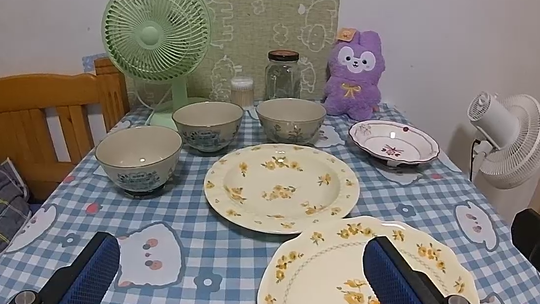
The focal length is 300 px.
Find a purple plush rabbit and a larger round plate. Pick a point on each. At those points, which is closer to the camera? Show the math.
Purple plush rabbit: at (352, 92), depth ≈ 64.9 cm
Larger round plate: at (270, 188), depth ≈ 43.1 cm
Comparison: 43.1 < 64.9
Answer: larger round plate
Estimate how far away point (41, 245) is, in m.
0.319
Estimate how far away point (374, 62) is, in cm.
63.8
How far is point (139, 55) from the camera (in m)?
0.525
